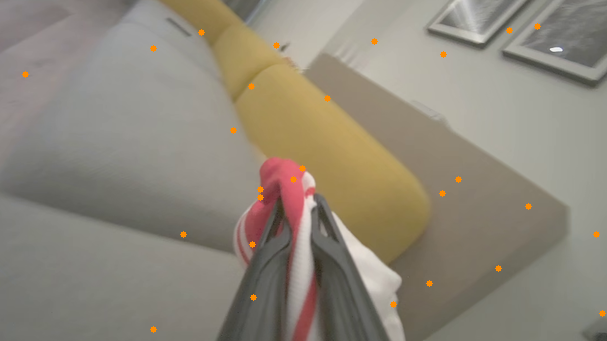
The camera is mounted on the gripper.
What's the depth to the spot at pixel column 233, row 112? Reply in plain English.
Its depth is about 4.0 ft.
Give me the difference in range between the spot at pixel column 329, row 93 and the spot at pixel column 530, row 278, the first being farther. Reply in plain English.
It's 2.3 ft deeper.
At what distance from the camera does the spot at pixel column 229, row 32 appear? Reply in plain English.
About 7.5 ft.
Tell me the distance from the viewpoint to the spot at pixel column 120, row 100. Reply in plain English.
Around 2.0 ft.
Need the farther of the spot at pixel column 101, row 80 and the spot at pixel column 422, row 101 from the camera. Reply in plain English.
The spot at pixel column 422, row 101 is more distant.
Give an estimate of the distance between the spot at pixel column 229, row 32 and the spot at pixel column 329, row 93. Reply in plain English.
4.3 ft
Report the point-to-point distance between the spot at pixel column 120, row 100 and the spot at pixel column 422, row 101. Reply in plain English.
Around 4.2 ft.
